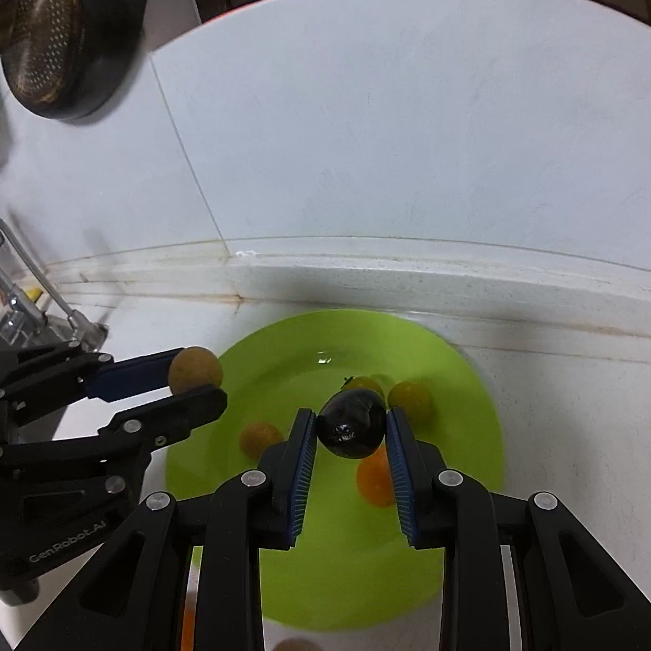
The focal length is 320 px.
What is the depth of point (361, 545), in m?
0.15
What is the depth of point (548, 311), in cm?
22.0
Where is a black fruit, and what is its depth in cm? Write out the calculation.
Pixel: (352, 418)
Edges: (350, 390), (350, 458)
Apparent span = 458 - 390 = 68 px
Real span ≈ 2.5 cm
Distance from the camera = focal length · real span / apparent span = 320 · 2.5 / 68 = 11.8 cm
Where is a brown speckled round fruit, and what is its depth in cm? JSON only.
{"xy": [195, 366], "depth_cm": 13.7}
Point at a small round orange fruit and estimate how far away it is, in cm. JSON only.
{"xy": [257, 437], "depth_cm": 18.3}
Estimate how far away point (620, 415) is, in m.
0.17
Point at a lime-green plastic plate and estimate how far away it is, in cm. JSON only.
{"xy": [350, 571], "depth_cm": 13.9}
